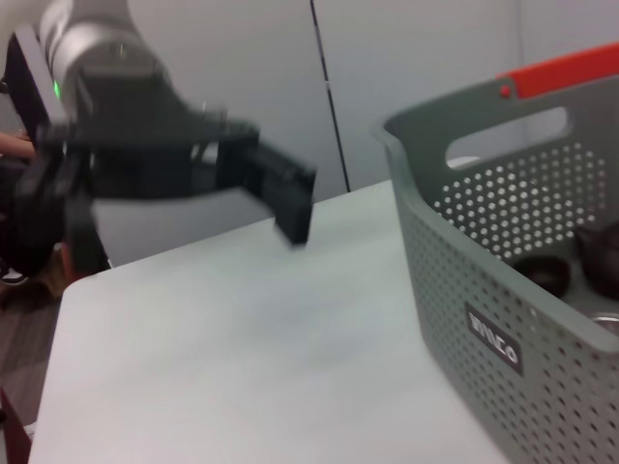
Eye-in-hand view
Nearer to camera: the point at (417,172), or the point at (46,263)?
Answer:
the point at (417,172)
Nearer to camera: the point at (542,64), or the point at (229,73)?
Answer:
the point at (542,64)
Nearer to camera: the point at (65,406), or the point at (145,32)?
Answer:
the point at (65,406)
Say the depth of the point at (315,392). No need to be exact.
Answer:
478 millimetres
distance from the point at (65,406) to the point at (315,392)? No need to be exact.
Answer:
240 millimetres
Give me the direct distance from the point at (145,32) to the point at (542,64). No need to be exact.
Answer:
550 millimetres
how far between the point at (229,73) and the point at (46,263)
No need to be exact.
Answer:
2022 millimetres
